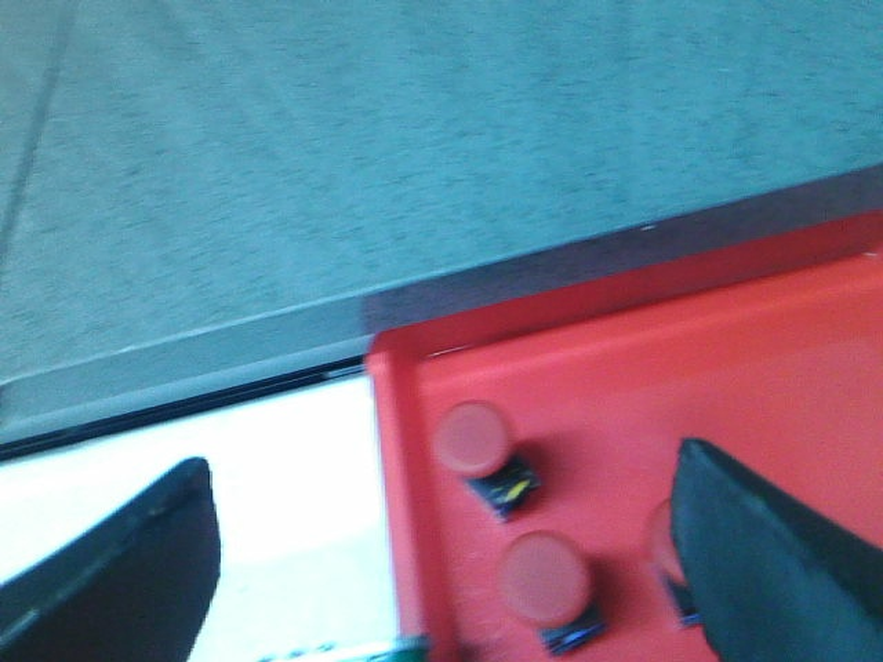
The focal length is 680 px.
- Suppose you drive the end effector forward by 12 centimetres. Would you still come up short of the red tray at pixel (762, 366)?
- yes
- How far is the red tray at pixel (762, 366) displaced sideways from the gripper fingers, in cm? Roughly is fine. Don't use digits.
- right eighteen centimetres
